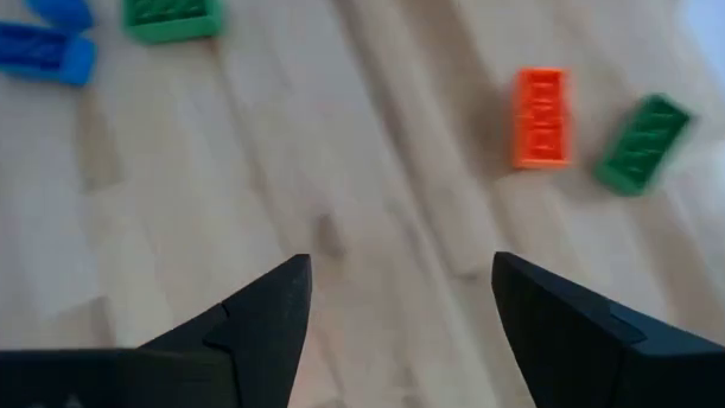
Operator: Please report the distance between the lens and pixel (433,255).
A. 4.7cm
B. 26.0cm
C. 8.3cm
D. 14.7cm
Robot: B
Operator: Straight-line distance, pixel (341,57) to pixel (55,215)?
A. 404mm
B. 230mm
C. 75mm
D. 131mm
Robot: B
